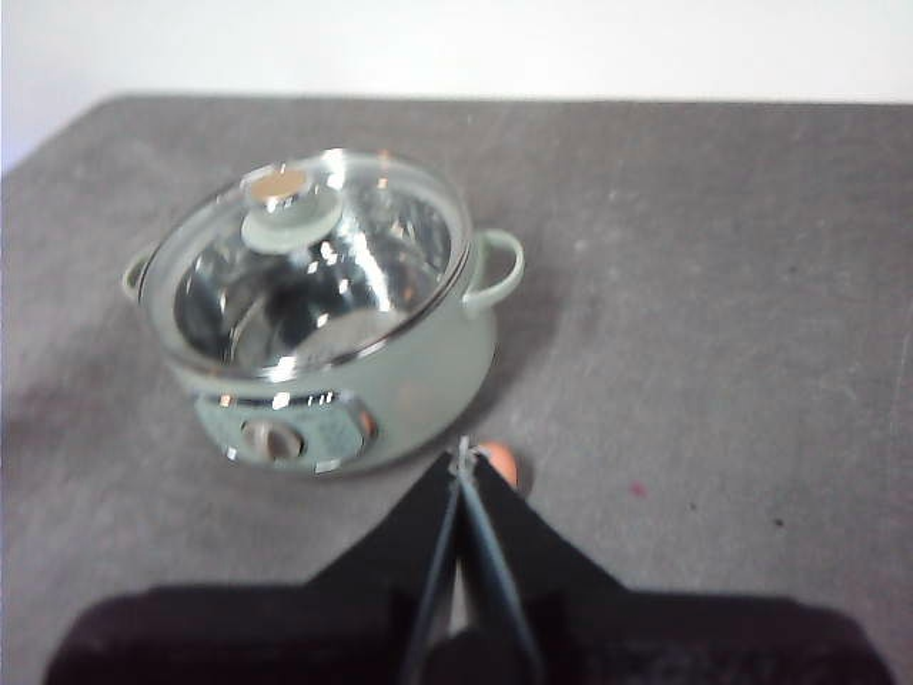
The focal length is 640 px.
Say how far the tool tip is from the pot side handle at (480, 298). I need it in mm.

Around 299 mm, I'd say.

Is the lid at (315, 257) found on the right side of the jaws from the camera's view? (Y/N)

N

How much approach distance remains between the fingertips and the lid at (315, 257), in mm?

It's 408 mm.

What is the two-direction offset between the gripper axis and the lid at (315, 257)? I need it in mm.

The in-plane displacement from the gripper axis to the lid at (315, 257) amounts to 125 mm to the left and 57 mm down.

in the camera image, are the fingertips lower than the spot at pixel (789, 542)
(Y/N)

N.

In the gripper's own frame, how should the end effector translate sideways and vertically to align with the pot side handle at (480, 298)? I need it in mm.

Go 9 mm to the right and 56 mm down.

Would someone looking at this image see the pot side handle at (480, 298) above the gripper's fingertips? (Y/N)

Y.

